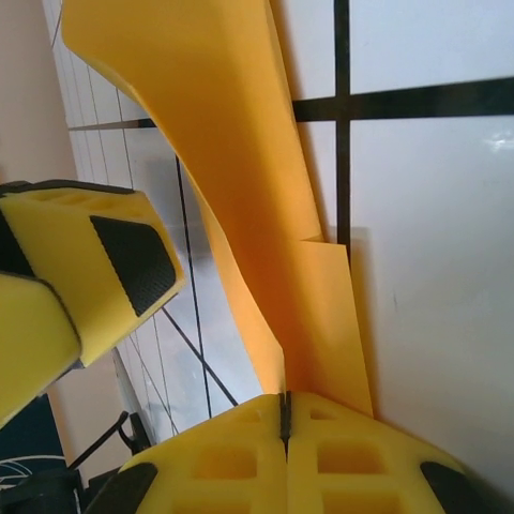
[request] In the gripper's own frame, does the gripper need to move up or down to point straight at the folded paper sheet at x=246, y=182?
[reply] up
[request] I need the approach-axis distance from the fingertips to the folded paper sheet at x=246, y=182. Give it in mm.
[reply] 18
